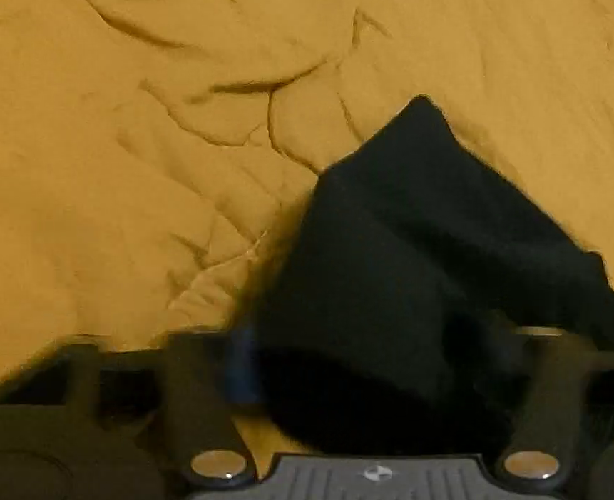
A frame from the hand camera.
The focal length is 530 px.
Q: Can you tell me whether the spot at pixel [214, 264] or the spot at pixel [128, 366] is closer to the camera?
A: The spot at pixel [128, 366].
Q: I need to know which of the spot at pixel [478, 79] and the spot at pixel [72, 430] is farther from the camera.
A: The spot at pixel [478, 79].
Q: Determine the distance from the spot at pixel [72, 430] to the spot at pixel [478, 79].
A: About 30.8cm.
Q: Tell which is farther away: the spot at pixel [91, 436] or the spot at pixel [477, 141].
A: The spot at pixel [477, 141].
Q: Camera-to-spot at pixel [90, 43] range?
A: About 16.4cm.
